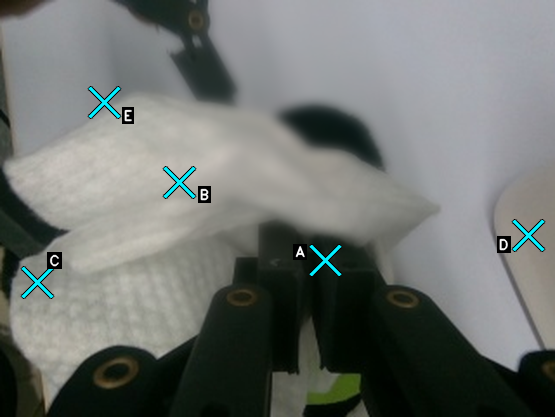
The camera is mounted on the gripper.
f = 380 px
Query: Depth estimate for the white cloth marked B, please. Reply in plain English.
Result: It's roughly 0.089 m from the lens.
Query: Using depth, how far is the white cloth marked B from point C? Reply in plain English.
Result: Roughly 0.046 m.
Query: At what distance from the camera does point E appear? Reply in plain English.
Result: 0.267 m.
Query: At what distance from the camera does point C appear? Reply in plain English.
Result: It's 0.094 m away.
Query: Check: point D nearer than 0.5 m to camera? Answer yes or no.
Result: yes
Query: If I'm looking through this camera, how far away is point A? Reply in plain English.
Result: 0.083 m.
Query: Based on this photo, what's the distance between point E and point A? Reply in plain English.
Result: They're about 0.245 m apart.
